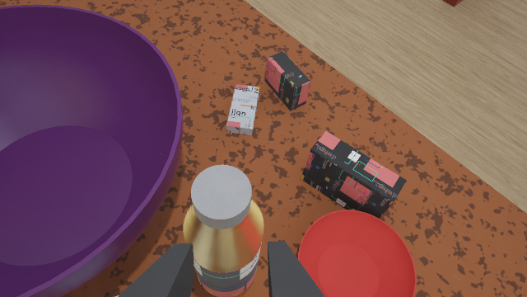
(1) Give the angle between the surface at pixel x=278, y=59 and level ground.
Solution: 0 deg.
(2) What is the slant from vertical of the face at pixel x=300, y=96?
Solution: 0 deg.
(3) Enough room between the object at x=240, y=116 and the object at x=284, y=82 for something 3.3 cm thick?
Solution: No.
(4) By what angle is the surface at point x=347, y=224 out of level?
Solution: 49 deg.
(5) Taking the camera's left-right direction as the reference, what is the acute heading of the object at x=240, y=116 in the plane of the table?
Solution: 83 deg.
